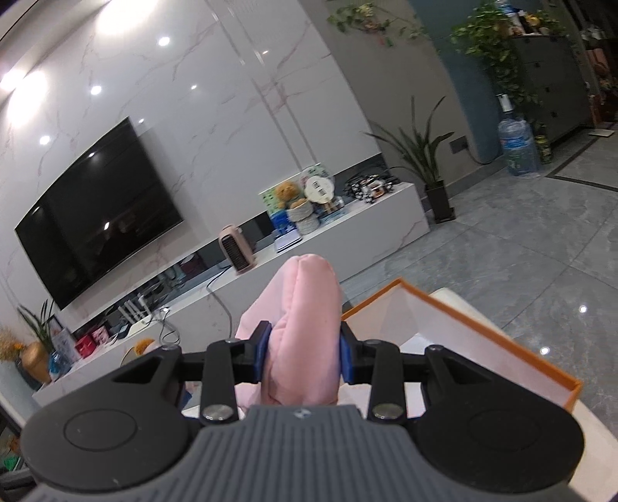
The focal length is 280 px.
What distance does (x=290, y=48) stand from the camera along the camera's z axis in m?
1.349

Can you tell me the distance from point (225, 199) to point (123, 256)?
0.699m

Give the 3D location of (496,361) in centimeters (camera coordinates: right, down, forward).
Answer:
(20.5, 10.7, 24.5)

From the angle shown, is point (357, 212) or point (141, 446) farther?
point (357, 212)

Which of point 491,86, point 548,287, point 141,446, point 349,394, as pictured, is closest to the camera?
point 141,446

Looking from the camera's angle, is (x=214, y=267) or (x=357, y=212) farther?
(x=214, y=267)

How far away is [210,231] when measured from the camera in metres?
1.621

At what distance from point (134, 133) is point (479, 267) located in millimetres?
1825

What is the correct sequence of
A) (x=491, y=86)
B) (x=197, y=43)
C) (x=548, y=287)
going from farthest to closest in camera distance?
(x=491, y=86)
(x=197, y=43)
(x=548, y=287)

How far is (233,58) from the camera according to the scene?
132.1 cm

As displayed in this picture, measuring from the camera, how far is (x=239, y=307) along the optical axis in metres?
1.498

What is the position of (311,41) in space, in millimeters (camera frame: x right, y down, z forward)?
(48, -1290, 1349)

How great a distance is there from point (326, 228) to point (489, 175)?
1391 millimetres

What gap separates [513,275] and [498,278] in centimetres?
6.6

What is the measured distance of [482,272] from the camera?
41.04 inches

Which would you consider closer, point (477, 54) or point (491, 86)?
point (477, 54)

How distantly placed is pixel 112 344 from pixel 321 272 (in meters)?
1.958

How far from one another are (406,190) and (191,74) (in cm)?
137.3

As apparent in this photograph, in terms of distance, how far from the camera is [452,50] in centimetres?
144.0

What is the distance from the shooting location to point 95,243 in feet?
4.627

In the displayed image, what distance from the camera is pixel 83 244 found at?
4.573ft

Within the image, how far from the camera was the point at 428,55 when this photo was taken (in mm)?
1451

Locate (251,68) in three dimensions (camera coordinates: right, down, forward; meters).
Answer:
(-0.297, -1.086, 1.360)
